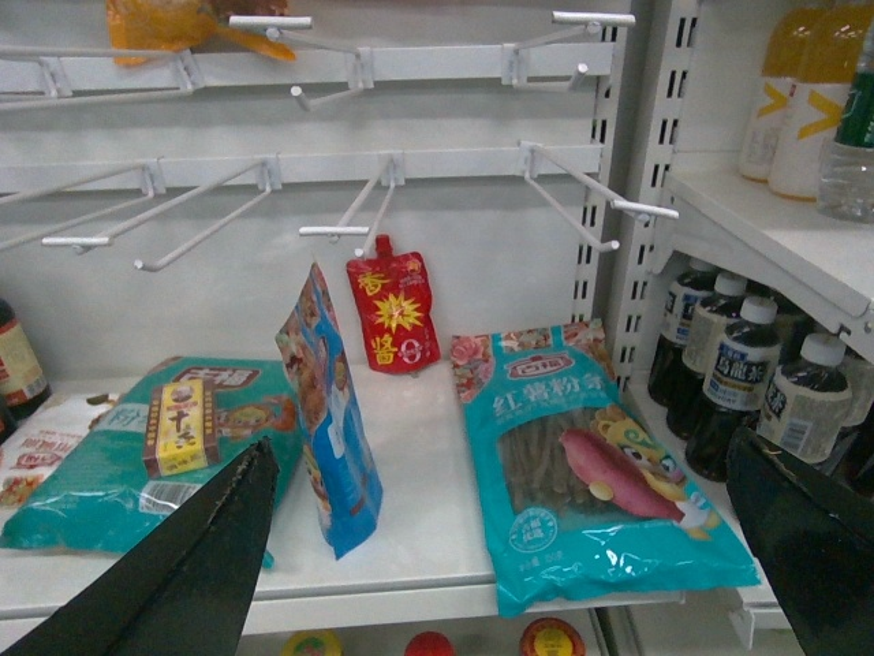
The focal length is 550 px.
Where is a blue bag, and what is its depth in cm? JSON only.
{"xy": [328, 410], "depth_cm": 40.5}
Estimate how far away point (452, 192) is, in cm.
63.7
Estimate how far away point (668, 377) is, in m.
0.71
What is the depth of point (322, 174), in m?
0.59
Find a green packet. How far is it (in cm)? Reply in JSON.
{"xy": [103, 489], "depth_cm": 45.8}
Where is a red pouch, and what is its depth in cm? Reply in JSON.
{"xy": [393, 313], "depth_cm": 68.9}
